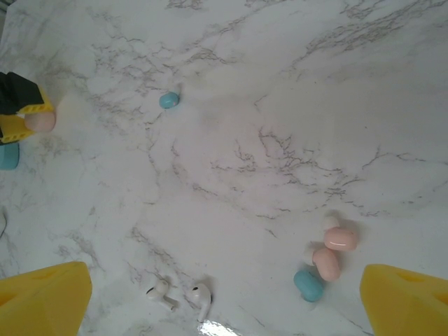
Operator: Which direction in the image should the teal earbud move to be in line with the gripper? Say right or left.
Robot: left
Operator: With respect to the teal earbud at [308, 285], what is the relative position of the lone teal bud at [169, 99] along the camera's left/right, up/down and forward/back axes?
Robot: 11.7cm to the left; 15.4cm up; 10.2cm forward
Operator: Can you tell me which way the gripper should slide sideways to avoid the pink earbuds?
Robot: left
Operator: Picture-wise, is the lone teal bud up or down from the pink earbuds?
Robot: up
